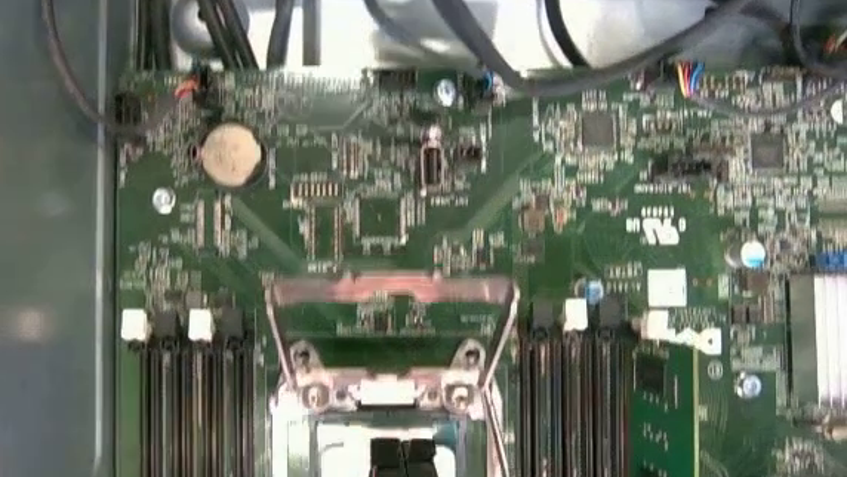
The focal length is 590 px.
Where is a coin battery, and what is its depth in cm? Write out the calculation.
Position in the image: (230, 154)
Edges: (212, 129), (252, 182)
Apparent size = √((252 − 212)² + (182 − 129)²) = 66 px
Real size ≈ 2.2 cm
Depth = focal length × real size / apparent size = 590 × 2.2 / 66 = 19.7 cm
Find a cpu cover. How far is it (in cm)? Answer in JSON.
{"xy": [390, 289], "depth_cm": 18.8}
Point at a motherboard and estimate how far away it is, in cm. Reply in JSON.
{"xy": [612, 174], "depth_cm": 19.7}
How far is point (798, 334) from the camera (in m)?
0.190
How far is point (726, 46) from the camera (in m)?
0.210
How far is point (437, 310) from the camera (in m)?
0.195
